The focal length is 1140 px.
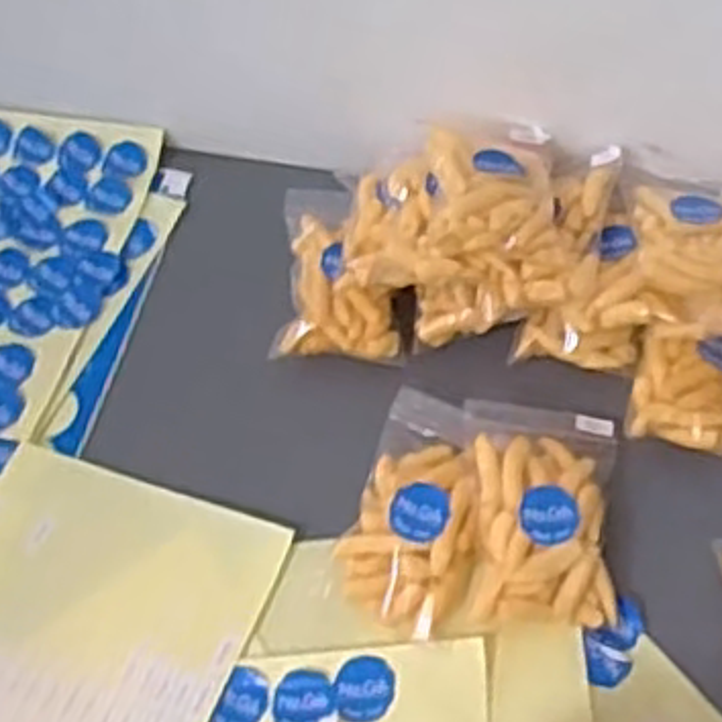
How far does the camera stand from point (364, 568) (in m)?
0.570

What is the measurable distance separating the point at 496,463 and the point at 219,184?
0.267m

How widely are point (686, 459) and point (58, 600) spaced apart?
12.47 inches

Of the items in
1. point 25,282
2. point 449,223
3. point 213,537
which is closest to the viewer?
point 449,223

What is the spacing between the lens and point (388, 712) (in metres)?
0.558

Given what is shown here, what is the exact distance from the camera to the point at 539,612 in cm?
54.9

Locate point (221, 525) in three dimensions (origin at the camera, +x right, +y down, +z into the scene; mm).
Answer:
(-66, 79, 614)

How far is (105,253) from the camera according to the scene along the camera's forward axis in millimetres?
714

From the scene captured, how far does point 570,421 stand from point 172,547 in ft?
0.680

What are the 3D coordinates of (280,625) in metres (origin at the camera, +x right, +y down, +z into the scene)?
(-0.035, 0.122, 0.589)

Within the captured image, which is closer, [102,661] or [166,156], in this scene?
[102,661]

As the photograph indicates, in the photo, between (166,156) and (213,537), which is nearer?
(213,537)

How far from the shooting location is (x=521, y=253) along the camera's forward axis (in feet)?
1.806

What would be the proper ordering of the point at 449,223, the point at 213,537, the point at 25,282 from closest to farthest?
the point at 449,223 < the point at 213,537 < the point at 25,282

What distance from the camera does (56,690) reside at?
23.60 inches

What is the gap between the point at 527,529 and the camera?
21.57 inches

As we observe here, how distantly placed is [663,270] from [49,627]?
0.343m

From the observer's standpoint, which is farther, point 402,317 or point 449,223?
point 402,317

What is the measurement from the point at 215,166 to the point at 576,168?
239 millimetres

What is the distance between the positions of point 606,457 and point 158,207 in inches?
12.65

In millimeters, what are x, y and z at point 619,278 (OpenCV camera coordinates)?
(132, -41, 574)

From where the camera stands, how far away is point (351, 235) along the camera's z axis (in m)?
0.636

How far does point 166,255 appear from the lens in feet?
2.325
